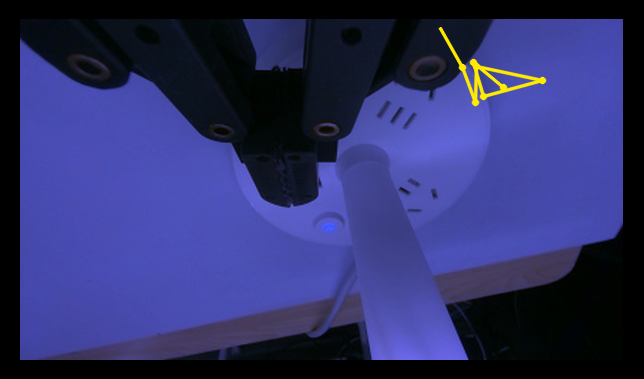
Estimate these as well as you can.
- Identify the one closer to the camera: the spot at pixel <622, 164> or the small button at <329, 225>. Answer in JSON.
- {"result": "small button at <329, 225>"}
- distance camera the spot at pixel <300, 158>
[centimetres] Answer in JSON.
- {"result_cm": 8.3}
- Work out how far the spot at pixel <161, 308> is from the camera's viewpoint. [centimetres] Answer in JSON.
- {"result_cm": 26.2}
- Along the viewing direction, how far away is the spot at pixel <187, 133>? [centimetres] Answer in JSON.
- {"result_cm": 15.8}
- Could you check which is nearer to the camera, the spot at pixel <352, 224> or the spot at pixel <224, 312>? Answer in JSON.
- {"result": "spot at pixel <352, 224>"}
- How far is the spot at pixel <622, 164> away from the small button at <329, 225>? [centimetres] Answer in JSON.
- {"result_cm": 19.2}
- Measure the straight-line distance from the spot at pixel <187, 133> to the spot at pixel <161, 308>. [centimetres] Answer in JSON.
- {"result_cm": 18.0}
